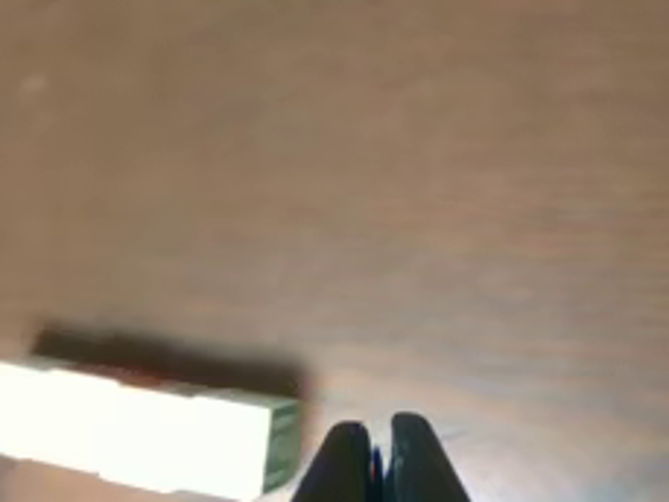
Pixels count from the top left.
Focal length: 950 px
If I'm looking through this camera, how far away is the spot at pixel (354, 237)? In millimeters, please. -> 352 mm.
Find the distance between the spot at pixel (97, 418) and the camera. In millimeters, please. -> 349 mm.
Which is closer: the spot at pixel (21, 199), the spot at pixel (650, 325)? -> The spot at pixel (650, 325).
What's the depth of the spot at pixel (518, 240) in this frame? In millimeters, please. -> 331 mm.
